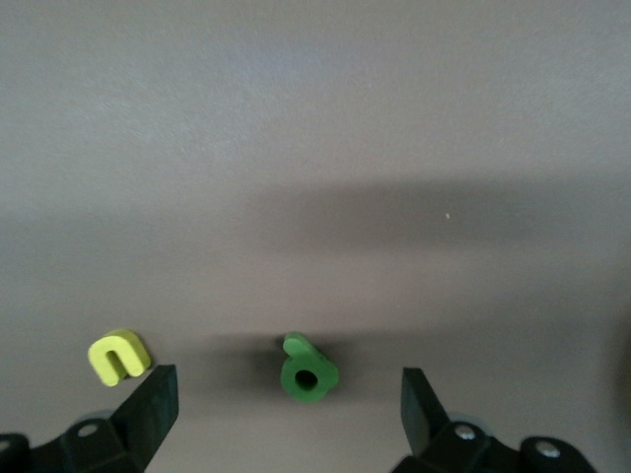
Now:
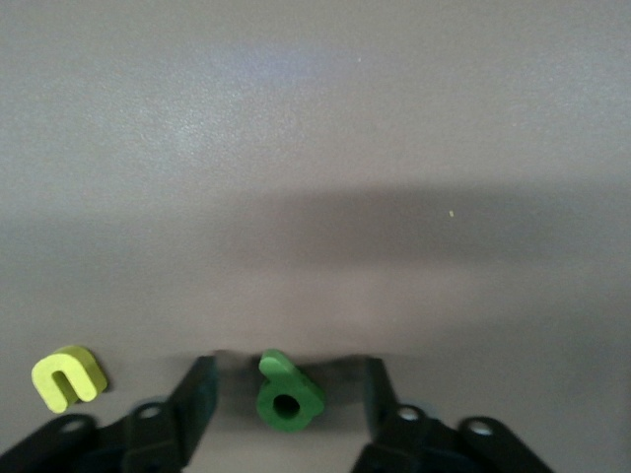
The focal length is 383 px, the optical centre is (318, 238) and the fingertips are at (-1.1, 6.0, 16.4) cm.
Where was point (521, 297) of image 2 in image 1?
[511, 282]
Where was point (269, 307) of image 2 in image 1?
[291, 295]
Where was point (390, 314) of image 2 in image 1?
[398, 298]
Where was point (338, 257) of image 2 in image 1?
[350, 249]
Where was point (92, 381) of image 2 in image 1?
[139, 359]
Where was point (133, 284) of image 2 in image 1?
[173, 276]
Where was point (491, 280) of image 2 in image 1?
[486, 266]
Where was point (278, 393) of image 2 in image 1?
[299, 369]
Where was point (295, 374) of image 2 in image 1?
[314, 353]
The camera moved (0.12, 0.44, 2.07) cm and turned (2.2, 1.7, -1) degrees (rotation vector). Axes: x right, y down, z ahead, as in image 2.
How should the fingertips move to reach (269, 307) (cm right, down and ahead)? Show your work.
In image 1: (291, 295)
Lens distortion: small
Corrected for the turn = (291, 295) rotated by (-2.2, -1.7, 1) degrees = (278, 310)
Disparity in x = 278 - 269 = 9 px, too small to triangulate
Depth: about 15.3 cm
Right of the camera = (x - centre x) * depth / focal length = (269 - 318) * 15.3 / 383 = -2.0 cm
Down from the camera = (y - centre y) * depth / focal length = (307 - 238) * 15.3 / 383 = 2.8 cm
Offset = (right, down, depth) - fingertips = (-2.0, 2.8, 15.3) - (-1.1, 6.0, 16.4) = (-0.9, -3.2, -1.1) cm
Between the fingers? no
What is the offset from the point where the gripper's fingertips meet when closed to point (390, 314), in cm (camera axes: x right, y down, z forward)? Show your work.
In image 1: (398, 298)
Lens distortion: small
Corrected for the turn = (398, 298) rotated by (-2.2, -1.7, 1) degrees = (386, 314)
Disparity in x = 386 - 390 = -4 px, too small to triangulate
Depth: about 15.2 cm
Right of the camera = (x - centre x) * depth / focal length = (390 - 318) * 15.2 / 383 = 2.9 cm
Down from the camera = (y - centre y) * depth / focal length = (314 - 238) * 15.2 / 383 = 3.0 cm
Offset = (right, down, depth) - fingertips = (2.9, 3.0, 15.2) - (-1.1, 6.0, 16.4) = (4.0, -3.0, -1.2) cm
Between the fingers? no
